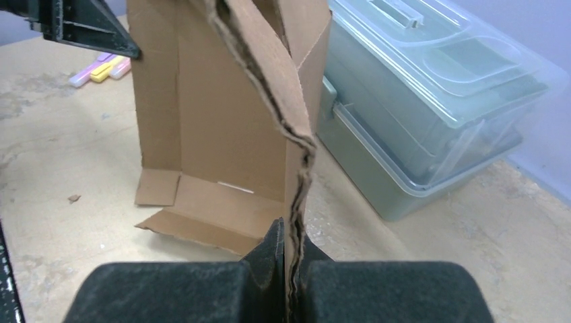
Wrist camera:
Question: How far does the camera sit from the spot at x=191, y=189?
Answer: 0.444 metres

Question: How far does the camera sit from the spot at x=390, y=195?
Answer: 0.381 metres

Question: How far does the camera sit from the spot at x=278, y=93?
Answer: 0.069 metres

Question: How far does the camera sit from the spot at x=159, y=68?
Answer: 0.358 metres

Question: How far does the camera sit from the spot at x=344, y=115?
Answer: 0.402 metres

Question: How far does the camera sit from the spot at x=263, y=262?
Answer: 0.086 metres

